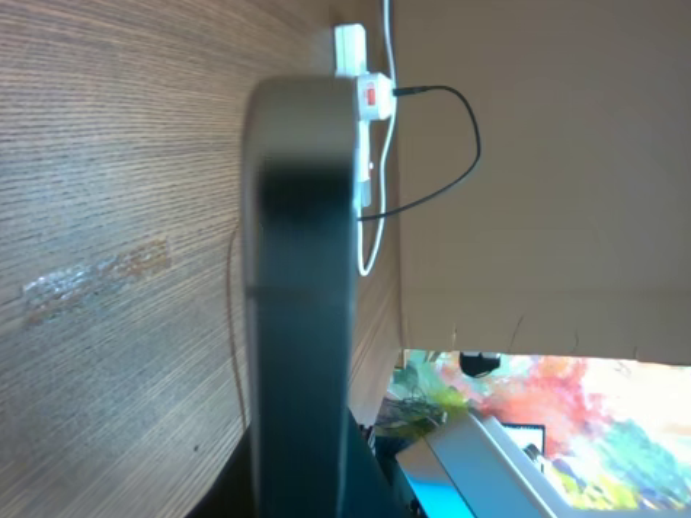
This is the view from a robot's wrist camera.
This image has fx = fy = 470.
I'd like the distance from the camera to point <469, 383>.
268.6 cm
Estimate how far from the lens point <74, 406> is.
18.1 cm
Where along the depth axis is point <131, 38>, counting from the camera?
21.1 cm
Camera-wise, point <634, 258> or point <117, 214>, which is closer?
point <117, 214>
How far does point <131, 38> sit from point <74, 406>?
16.6 cm
Quick one: depth of point <198, 422>?
26.8 cm
